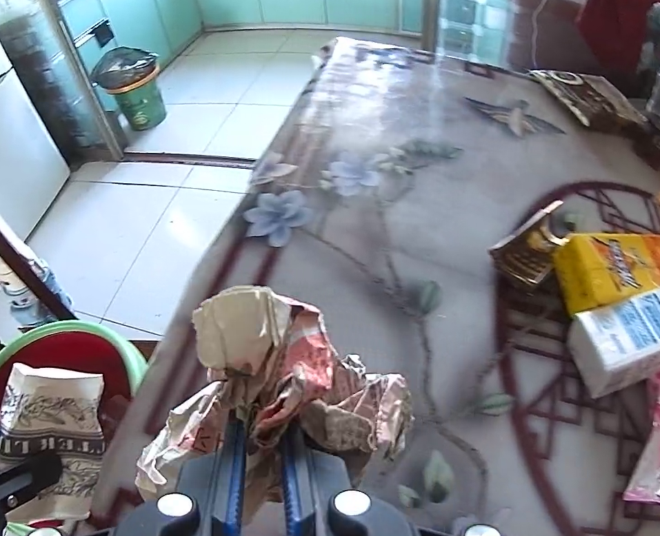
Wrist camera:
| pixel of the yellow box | (612,269) |
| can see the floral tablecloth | Yes |
